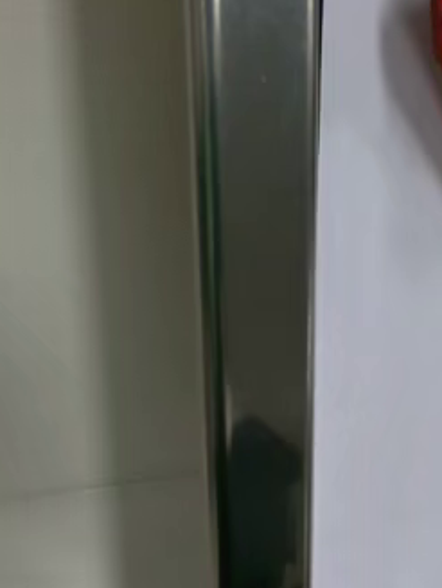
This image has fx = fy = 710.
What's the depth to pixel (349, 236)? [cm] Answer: Around 11.9 cm.
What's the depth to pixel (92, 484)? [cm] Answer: Around 11.6 cm.
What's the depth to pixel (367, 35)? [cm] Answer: Around 11.3 cm.
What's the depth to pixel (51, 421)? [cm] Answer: Around 11.3 cm.
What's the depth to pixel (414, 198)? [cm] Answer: Around 12.1 cm.
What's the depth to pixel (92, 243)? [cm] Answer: Around 10.9 cm.
